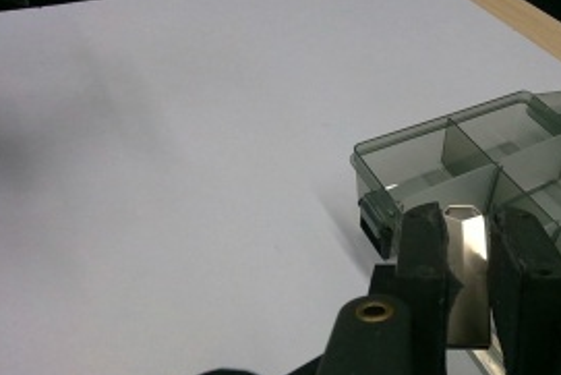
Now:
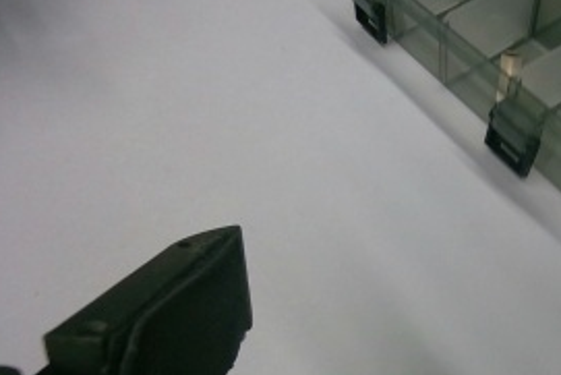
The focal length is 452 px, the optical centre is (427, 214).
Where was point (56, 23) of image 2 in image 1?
[41, 179]
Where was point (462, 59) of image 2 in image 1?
hidden
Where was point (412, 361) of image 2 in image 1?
out of view
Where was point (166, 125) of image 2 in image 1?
[129, 330]
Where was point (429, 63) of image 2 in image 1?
hidden
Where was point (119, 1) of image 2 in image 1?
[115, 161]
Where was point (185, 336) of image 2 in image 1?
on the gripper
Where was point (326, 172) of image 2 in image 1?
out of view
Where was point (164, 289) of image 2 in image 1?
on the gripper
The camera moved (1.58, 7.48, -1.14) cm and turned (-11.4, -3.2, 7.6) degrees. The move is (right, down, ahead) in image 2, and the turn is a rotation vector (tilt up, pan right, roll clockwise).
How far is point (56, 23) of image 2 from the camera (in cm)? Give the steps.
In image 1: (41, 179)
Lens distortion: small
Without the rotation = (41, 179) rotated by (11.4, 3.2, -7.6) degrees = (67, 140)
Shift in y = 140 - 23 = 117 px
Pixels from centre = 140 - 214 = -74 px
Depth = (focal length · move down - pixels from centre · move ahead) / shift = (452 · 7.48 - (-74) · (-1.14)) / 117 = (3380.96 - 84.36) / 117 = 3296.6 / 117 = 28.2 cm
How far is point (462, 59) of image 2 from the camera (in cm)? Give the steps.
In image 1: hidden, so can't triangulate
Estimated depth ≈ 20.7 cm
